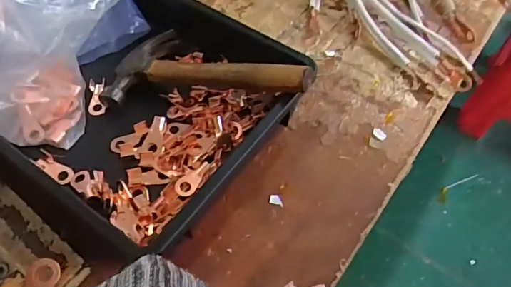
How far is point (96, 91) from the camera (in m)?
0.472
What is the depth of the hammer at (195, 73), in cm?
44.7
